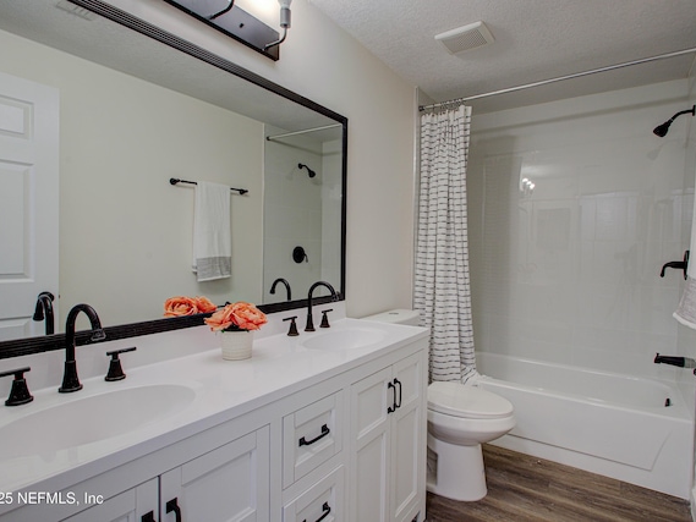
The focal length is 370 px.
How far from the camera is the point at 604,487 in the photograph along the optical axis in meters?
2.04

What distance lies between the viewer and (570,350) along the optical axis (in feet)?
9.41

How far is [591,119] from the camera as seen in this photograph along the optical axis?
277 centimetres

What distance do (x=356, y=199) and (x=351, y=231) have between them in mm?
189

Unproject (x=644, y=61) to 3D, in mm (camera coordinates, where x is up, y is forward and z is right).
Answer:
(1103, 2014, 1638)

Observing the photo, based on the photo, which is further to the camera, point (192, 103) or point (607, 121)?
point (607, 121)

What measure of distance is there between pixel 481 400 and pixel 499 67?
80.9 inches

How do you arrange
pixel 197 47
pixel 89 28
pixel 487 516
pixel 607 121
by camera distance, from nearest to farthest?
1. pixel 89 28
2. pixel 197 47
3. pixel 487 516
4. pixel 607 121

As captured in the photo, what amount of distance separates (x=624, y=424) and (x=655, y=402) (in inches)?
24.5

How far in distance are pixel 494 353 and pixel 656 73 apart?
230 cm

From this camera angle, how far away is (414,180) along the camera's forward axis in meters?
2.68

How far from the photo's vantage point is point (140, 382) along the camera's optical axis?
41.8 inches

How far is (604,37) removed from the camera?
199 cm

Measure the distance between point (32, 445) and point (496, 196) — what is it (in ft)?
10.5

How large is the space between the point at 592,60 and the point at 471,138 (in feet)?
3.74

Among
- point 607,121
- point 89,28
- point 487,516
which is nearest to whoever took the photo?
point 89,28

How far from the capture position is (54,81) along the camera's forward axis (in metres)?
1.03

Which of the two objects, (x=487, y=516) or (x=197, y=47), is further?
(x=487, y=516)

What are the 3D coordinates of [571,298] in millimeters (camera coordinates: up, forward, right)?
(-295, 2868, 1754)

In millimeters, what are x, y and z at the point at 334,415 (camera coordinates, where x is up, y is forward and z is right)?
(-494, 1201, -41)

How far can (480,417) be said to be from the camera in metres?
1.87

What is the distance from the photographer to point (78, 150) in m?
1.07

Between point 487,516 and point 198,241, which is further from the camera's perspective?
point 487,516
